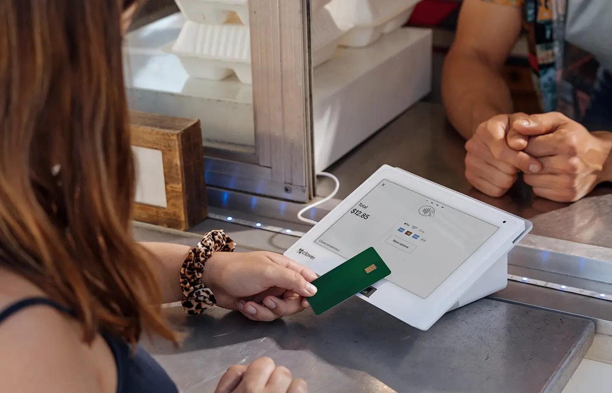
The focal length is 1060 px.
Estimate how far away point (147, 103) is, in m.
1.319
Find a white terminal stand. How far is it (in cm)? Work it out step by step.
Location: (417, 244)
Edge pixels: (308, 231), (506, 256)
Apparent size = √((506 - 308)² + (256 - 231)²) = 200 px
Physical size ≈ 20.1 cm
Distance = focal length · physical size / apparent size = 1060 · 20.1 / 200 = 106.5 cm
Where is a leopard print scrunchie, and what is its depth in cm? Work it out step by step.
Location: (196, 269)
Edge pixels: (187, 313), (215, 230)
Apparent size = √((215 - 187)² + (313 - 230)²) = 88 px
Physical size ≈ 8.7 cm
Distance = focal length · physical size / apparent size = 1060 · 8.7 / 88 = 104.8 cm
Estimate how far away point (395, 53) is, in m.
1.405
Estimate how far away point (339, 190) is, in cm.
127.9
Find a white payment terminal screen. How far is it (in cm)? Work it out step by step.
Location: (408, 235)
Edge pixels: (331, 226), (481, 244)
Apparent size = √((481 - 331)² + (244 - 226)²) = 151 px
Physical size ≈ 15.4 cm
Distance = focal length · physical size / apparent size = 1060 · 15.4 / 151 = 108.1 cm
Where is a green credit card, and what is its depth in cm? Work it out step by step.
Location: (347, 280)
Edge pixels: (310, 304), (381, 258)
Apparent size = √((381 - 310)² + (304 - 258)²) = 85 px
Physical size ≈ 8.3 cm
Distance = focal length · physical size / apparent size = 1060 · 8.3 / 85 = 103.5 cm
